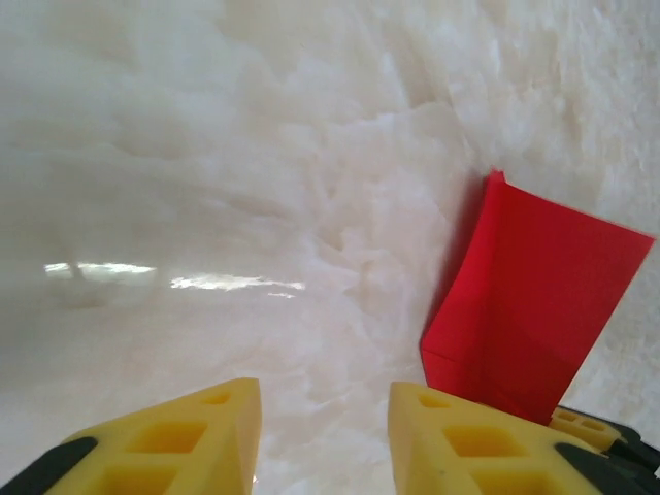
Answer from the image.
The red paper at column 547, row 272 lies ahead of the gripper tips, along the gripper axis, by 0.098 m.
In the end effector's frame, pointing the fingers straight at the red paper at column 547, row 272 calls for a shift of 0.104 m right and 0.021 m down.
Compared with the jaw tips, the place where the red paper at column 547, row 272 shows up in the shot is higher.
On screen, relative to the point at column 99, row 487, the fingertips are higher.
